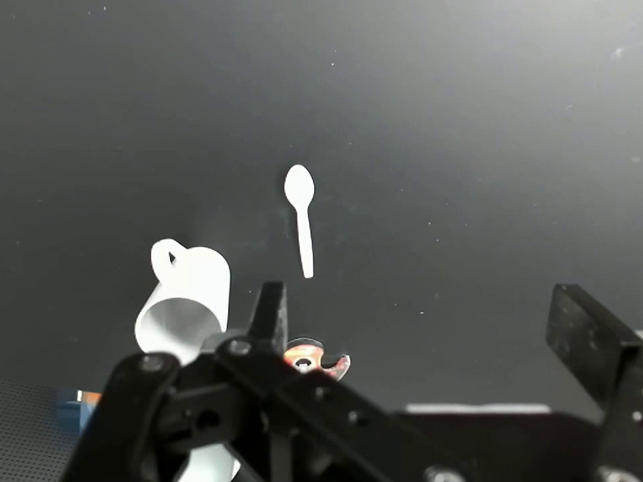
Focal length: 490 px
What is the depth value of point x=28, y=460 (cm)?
94.9 centimeters from the camera.
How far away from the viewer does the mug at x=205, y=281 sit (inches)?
It's about 19.7 inches away.
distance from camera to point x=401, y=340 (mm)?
It's about 652 millimeters away.
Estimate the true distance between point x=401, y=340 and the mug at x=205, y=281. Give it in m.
Around 0.286 meters, point to point.
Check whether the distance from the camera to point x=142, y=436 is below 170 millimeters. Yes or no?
Yes.
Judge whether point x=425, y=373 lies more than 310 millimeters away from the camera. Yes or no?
Yes.
